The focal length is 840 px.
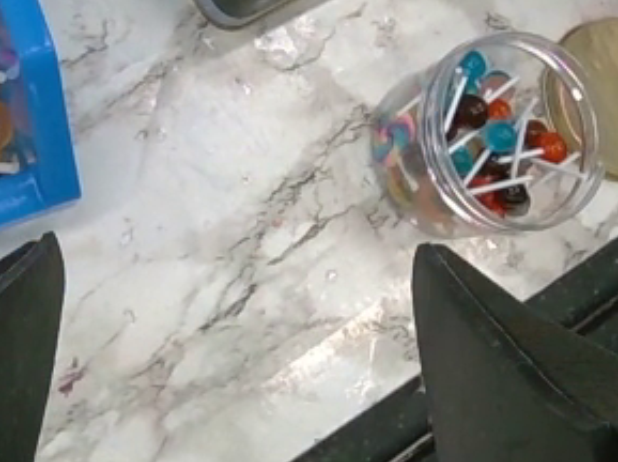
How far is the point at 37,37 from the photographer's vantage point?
0.230 metres

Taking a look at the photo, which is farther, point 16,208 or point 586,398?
point 16,208

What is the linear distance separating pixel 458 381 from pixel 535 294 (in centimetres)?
30.5

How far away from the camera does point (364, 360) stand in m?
0.374

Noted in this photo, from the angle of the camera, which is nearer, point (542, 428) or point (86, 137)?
point (542, 428)

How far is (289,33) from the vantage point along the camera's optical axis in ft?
1.233

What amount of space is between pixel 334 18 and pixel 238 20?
0.161 ft

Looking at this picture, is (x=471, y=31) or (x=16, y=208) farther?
(x=471, y=31)

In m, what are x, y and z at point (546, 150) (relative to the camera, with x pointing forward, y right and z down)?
(0.368, 0.103, -0.035)

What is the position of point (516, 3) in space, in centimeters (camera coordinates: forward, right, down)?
(41.9, 10.5, -11.5)

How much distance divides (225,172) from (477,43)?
0.118 m

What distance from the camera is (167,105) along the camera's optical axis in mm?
354

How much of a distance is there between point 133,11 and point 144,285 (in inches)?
4.60

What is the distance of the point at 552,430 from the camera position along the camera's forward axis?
0.079 metres

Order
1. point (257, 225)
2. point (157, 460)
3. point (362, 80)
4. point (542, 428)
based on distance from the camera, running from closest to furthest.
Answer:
point (542, 428)
point (157, 460)
point (257, 225)
point (362, 80)

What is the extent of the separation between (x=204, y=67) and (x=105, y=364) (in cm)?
13.1

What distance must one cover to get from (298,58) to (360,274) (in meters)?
0.101

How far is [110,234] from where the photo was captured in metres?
0.341

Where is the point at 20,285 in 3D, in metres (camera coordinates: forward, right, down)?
(0.123, -0.042, 0.008)

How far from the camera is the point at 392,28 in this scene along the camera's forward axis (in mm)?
394

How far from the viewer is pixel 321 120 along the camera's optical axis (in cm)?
37.7

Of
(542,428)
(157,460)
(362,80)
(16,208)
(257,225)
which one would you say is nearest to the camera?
(542,428)

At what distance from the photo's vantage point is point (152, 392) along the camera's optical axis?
0.342 metres
